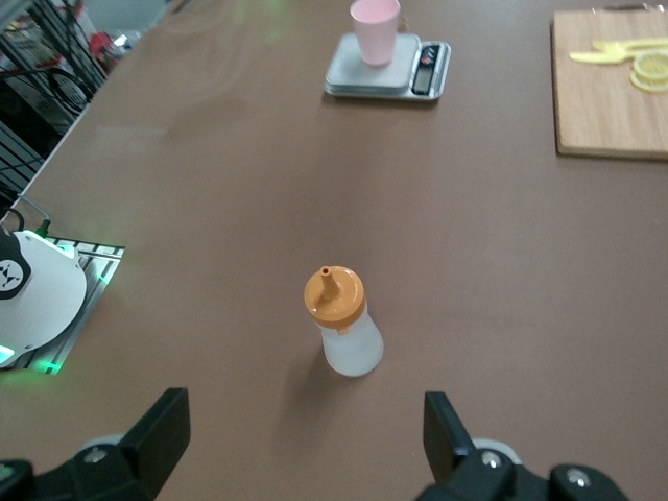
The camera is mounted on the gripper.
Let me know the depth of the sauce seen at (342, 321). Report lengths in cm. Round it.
35 centimeters
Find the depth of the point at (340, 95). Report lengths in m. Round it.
0.72 meters
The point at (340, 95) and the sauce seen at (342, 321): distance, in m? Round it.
0.50 meters
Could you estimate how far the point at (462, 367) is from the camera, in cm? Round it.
46 centimeters
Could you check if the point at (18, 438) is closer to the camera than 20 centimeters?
no
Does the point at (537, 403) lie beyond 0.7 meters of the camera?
no
